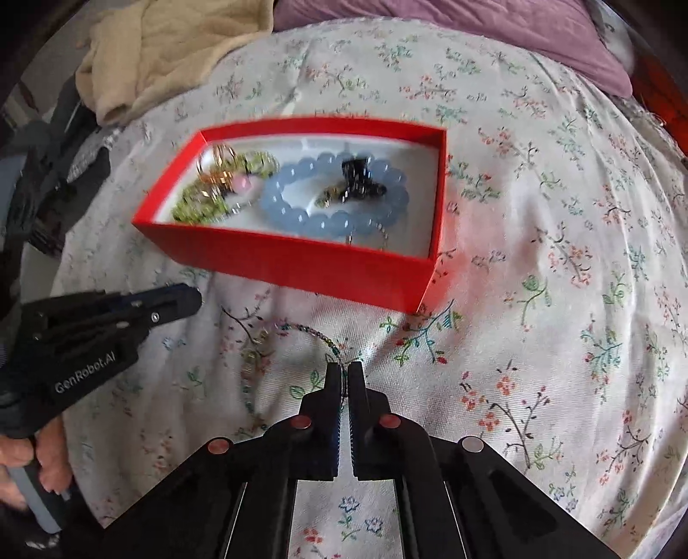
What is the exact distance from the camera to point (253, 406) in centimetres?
13.5

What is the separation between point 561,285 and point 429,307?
3.62 inches

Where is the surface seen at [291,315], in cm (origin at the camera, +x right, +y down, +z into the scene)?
(-3.1, 0.7, 15.0)

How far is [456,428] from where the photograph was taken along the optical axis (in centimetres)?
11.4

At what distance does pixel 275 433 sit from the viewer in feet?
0.237

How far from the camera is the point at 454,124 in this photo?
179 mm

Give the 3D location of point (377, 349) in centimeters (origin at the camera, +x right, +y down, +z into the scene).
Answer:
(1.7, 2.5, 13.8)

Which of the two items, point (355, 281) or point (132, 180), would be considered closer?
point (355, 281)

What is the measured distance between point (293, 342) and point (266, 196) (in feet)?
0.270

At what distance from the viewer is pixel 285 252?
113mm

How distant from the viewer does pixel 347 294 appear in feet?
0.458

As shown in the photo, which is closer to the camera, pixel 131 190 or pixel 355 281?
pixel 355 281

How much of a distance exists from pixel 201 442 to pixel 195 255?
0.387 ft

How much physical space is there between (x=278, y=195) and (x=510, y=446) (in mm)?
184

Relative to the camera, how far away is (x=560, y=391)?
4.25 inches

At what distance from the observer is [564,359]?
0.369 feet

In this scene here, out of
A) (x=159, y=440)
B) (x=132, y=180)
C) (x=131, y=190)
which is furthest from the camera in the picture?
(x=132, y=180)
